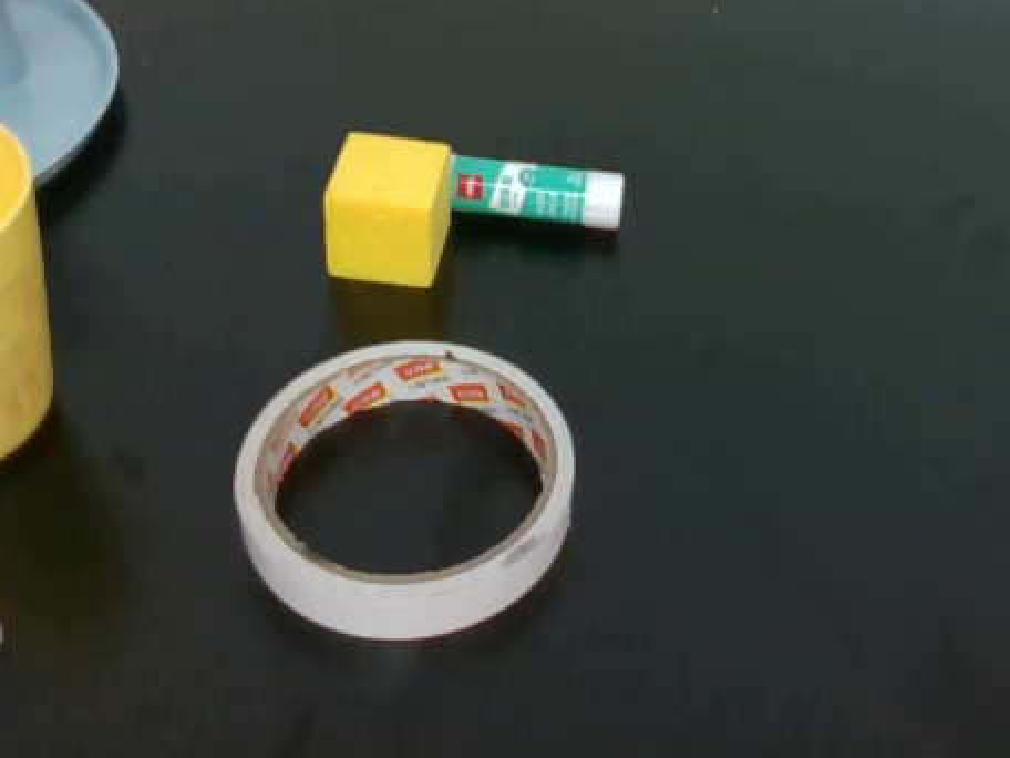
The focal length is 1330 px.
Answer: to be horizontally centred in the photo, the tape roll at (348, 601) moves right.
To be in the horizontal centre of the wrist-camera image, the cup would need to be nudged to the right.
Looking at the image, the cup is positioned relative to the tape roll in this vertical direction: up.
